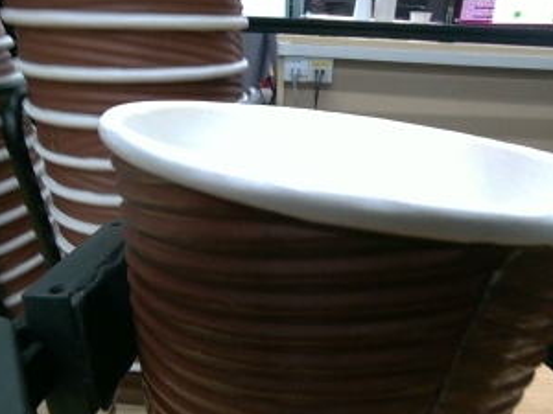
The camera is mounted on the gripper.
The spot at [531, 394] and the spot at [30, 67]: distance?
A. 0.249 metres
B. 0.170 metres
A
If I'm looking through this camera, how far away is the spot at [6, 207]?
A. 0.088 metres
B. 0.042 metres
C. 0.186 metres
C
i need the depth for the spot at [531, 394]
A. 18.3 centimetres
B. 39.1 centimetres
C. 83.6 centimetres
A
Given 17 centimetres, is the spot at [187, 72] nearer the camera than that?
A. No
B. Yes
B
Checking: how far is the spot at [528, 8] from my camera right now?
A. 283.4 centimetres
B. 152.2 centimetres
B
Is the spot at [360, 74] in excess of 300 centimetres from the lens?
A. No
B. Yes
A
